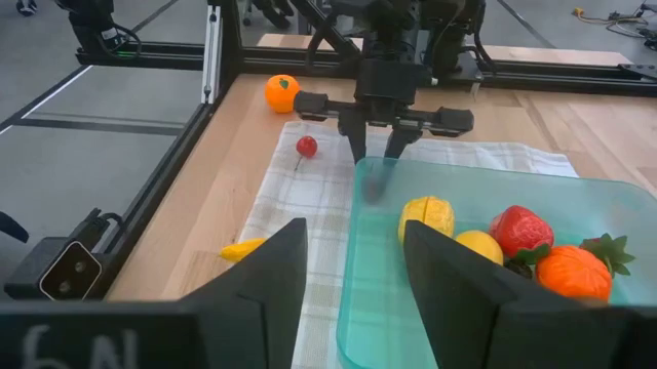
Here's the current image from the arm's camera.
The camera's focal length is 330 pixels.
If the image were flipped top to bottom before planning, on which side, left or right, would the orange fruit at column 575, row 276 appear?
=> right
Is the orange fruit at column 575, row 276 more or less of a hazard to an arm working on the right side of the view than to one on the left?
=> more
